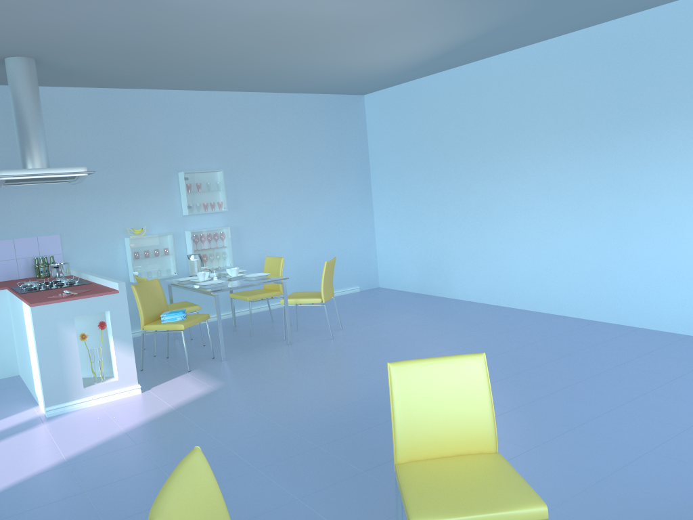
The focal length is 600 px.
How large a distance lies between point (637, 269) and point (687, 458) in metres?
2.46

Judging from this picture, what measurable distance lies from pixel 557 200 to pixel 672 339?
1.55m

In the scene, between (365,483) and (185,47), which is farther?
(185,47)

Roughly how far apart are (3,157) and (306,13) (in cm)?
324

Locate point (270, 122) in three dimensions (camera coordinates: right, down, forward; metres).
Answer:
(-0.88, -1.59, 6.95)

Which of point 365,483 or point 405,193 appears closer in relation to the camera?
point 365,483

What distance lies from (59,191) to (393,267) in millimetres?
3924

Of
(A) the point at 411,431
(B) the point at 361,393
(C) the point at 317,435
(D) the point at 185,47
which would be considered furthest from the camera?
(D) the point at 185,47

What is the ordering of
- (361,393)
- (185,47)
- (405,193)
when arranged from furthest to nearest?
(405,193) > (185,47) > (361,393)

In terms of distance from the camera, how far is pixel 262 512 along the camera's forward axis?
2.50m

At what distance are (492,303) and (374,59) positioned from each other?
107 inches

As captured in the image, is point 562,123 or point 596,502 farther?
point 562,123

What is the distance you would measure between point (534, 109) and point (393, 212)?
7.86ft

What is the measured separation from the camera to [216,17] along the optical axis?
13.0 ft

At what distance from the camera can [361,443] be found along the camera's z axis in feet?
10.2

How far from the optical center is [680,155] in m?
4.48

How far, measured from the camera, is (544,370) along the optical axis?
13.2 ft

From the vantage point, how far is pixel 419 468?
6.44 ft

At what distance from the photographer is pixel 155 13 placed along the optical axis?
376 cm

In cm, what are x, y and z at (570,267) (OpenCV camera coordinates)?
(200, 6, 537)

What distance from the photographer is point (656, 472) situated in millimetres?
2549

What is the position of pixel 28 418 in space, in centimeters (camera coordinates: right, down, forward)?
(-208, 104, 393)

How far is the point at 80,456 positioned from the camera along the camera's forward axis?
3.23 m
